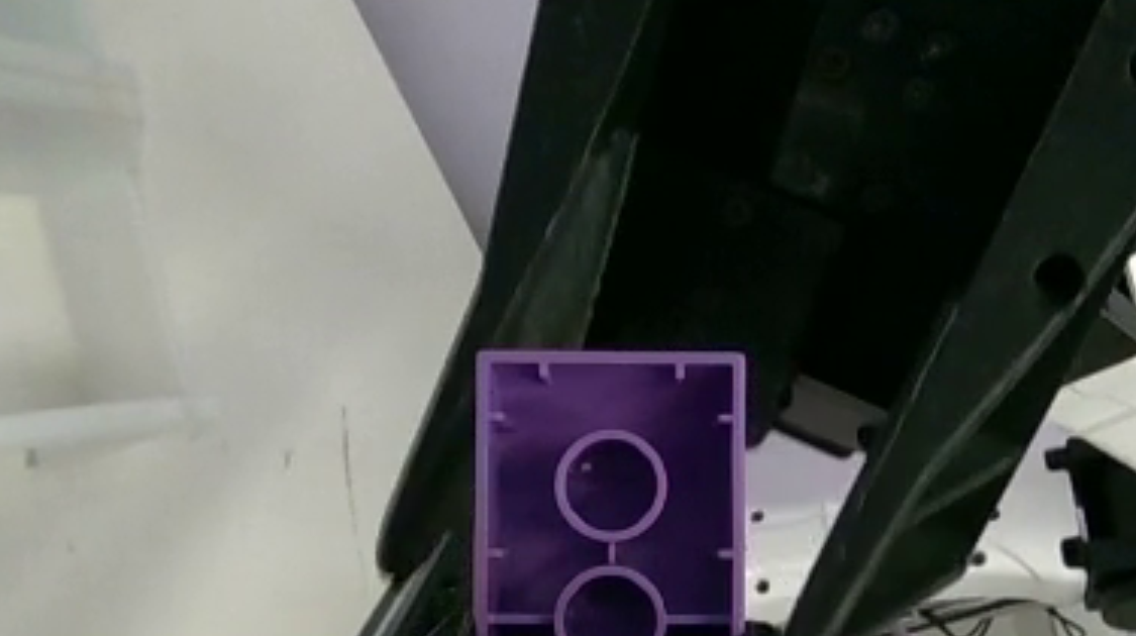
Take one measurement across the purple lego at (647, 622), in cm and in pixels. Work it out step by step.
Real size ≈ 2.9 cm
Edge pixels: (477, 622), (740, 622)
Size in pixels = 740 − 477 = 263 px
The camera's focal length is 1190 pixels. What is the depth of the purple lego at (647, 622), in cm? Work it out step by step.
Distance = focal length × real size ÷ size in pixels = 1190 × 2.9 ÷ 263 = 13.1 cm
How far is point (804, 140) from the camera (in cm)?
19.4
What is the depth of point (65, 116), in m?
0.402
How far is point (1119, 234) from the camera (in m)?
0.166
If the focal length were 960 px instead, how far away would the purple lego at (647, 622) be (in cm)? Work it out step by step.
Distance = focal length × real size ÷ size in pixels = 960 × 2.9 ÷ 263 = 10.6 cm
